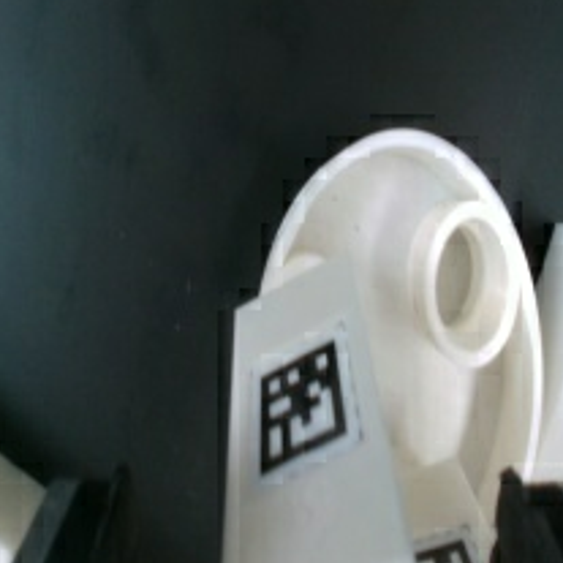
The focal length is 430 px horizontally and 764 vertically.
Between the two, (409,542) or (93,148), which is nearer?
(409,542)

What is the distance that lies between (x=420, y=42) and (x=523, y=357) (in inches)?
3.03

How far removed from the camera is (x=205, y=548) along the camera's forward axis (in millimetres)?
174

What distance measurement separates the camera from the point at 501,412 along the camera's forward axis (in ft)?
0.548

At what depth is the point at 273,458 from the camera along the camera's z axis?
92 millimetres

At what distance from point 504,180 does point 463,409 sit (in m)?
0.054

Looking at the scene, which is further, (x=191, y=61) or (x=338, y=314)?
(x=191, y=61)

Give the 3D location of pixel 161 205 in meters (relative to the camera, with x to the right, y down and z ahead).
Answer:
(-0.047, -0.017, 0.168)

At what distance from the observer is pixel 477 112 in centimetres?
17.1

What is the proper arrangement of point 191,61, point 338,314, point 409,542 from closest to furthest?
point 409,542 < point 338,314 < point 191,61

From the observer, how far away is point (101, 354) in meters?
0.170

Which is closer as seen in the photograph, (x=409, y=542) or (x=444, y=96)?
(x=409, y=542)

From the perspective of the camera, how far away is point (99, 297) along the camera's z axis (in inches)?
6.66

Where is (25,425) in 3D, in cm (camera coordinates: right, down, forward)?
(-10.0, 3.2, 17.0)

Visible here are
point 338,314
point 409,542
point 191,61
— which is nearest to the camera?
point 409,542

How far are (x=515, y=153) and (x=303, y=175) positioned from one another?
0.086m

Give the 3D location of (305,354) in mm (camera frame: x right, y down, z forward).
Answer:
(6, 10, 107)

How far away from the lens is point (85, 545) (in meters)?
0.068

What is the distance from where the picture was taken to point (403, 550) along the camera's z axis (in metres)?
0.072

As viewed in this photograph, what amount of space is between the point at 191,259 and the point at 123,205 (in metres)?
0.028

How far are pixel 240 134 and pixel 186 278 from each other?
3.8 cm

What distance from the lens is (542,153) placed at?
17.3 cm

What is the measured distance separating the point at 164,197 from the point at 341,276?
8.1 centimetres
